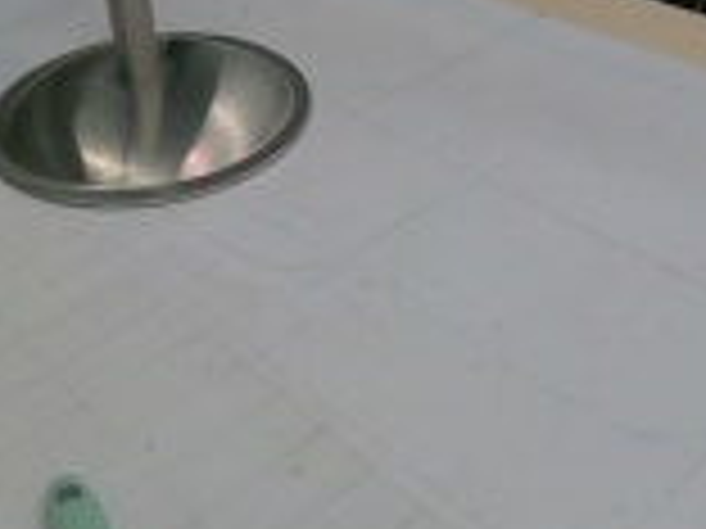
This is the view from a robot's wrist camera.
Along the camera's viewing axis, the surface at (160, 273) is 34.6 centimetres out.
From the lens, the surface at (255, 250) is about 35.6 centimetres away.
The Euclidean distance from the surface at (572, 359) to the surface at (577, 133) measures 13.2 centimetres.
Of the surface at (572, 359) and the surface at (577, 133), the camera is farther from the surface at (577, 133).
The distance between the lens and the surface at (631, 282) is 34.3 centimetres.
The surface at (61, 463) is at a depth of 27.8 centimetres.
